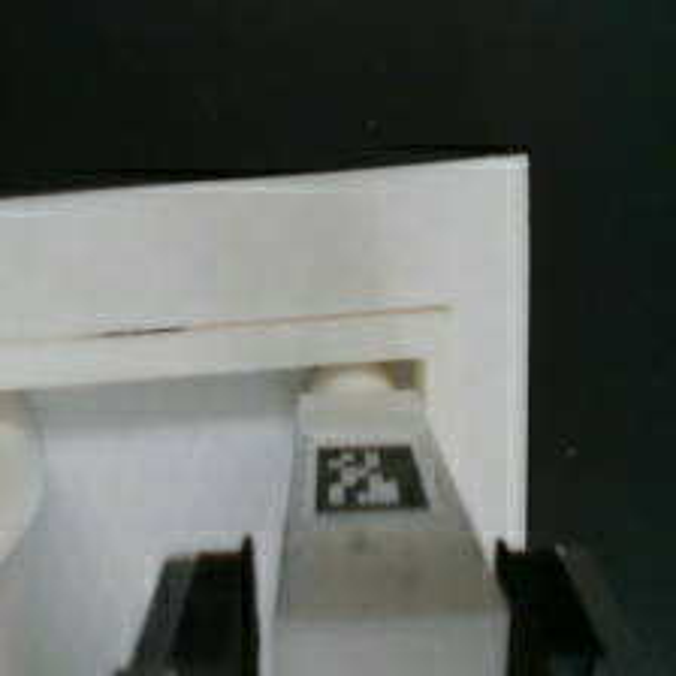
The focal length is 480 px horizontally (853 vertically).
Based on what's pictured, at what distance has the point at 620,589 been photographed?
0.161 m

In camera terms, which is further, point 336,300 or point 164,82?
point 164,82

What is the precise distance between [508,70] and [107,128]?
0.393 feet

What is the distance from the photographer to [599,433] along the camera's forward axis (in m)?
0.155

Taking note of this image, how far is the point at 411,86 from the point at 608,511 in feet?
0.334

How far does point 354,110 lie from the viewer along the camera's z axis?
0.470ft

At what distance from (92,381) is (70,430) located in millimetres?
37

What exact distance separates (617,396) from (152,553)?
0.153 meters

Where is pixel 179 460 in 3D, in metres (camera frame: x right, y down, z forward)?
(-0.052, 0.023, 0.152)

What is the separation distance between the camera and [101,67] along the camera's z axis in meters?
0.140

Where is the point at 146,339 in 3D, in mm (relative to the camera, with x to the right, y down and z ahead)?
(-50, 1, 121)

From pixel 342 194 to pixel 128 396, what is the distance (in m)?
0.080

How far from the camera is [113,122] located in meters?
0.142

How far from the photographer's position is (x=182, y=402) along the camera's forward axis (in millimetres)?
150

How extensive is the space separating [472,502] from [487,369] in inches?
0.81

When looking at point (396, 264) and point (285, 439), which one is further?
point (285, 439)

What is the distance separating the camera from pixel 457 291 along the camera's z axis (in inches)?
4.76

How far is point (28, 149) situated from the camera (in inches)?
5.60

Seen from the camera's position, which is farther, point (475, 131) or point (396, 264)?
point (475, 131)

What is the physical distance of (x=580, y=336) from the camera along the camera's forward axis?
152 mm

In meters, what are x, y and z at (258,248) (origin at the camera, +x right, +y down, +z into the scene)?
(-0.021, -0.012, 0.119)
